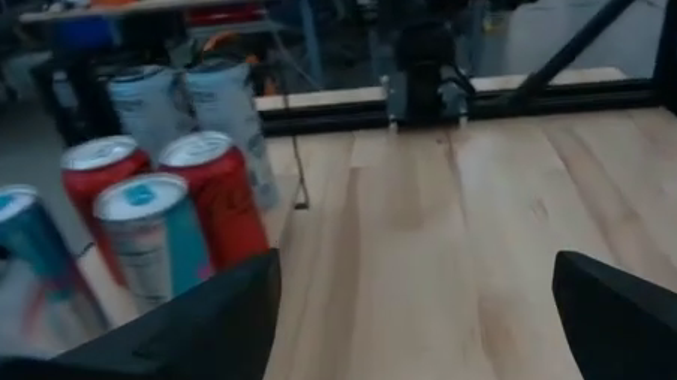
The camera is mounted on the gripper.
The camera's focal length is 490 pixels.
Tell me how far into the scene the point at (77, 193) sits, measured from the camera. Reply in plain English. From the lens, the point at (77, 193) is about 38.3 cm away.
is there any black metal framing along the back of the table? yes, there is
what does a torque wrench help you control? how tightly a bolt is turned
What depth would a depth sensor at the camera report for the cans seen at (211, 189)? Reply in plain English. The photo places the cans seen at (211, 189) at a depth of 36.6 cm.
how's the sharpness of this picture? pretty soft and blurry
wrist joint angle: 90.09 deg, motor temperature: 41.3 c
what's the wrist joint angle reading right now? the wrist joint angle reads 90.09 degrees.
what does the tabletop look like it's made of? it looks like it's made of light-coloured wood.
